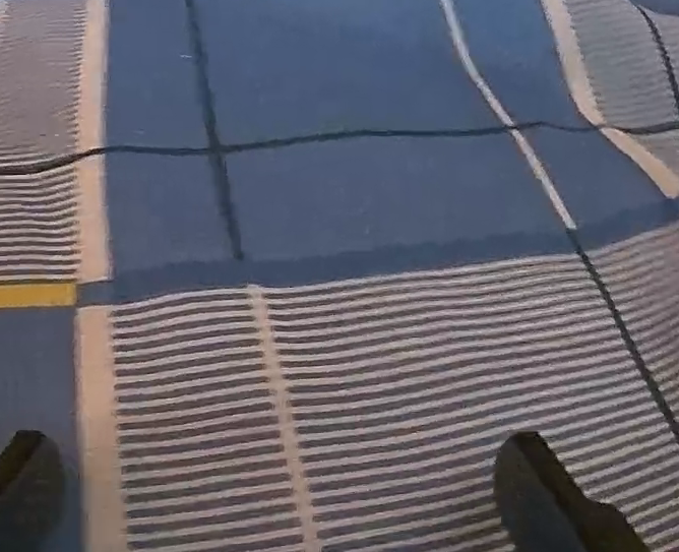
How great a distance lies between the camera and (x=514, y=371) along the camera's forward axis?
0.466 feet

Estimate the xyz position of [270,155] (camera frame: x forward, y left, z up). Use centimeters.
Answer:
(17.6, 1.9, 3.5)

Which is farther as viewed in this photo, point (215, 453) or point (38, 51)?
point (38, 51)

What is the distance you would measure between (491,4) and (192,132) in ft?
0.408

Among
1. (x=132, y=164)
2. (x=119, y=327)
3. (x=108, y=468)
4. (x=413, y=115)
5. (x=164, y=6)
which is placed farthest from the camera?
(x=164, y=6)

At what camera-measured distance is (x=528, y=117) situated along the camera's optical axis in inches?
7.98

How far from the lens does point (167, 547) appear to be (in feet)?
0.351

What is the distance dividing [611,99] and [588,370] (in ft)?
0.389

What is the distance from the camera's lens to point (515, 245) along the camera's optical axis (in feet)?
0.548

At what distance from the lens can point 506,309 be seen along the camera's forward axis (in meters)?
0.154

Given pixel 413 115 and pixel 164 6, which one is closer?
pixel 413 115

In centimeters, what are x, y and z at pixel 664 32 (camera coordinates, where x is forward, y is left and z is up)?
(20.4, -12.7, 9.1)

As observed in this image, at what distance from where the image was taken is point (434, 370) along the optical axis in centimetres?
14.0

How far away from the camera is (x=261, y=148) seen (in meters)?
0.177

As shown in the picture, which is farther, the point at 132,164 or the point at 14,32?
the point at 14,32

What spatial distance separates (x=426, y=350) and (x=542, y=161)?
8.3cm

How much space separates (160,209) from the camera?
159 mm

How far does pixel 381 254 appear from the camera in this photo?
0.159 m

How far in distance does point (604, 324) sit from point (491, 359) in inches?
1.43

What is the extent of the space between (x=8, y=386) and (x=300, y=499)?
6.8cm

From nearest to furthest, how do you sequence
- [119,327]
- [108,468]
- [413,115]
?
1. [108,468]
2. [119,327]
3. [413,115]

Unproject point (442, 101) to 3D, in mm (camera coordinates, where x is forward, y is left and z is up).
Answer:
(202, -35, 58)
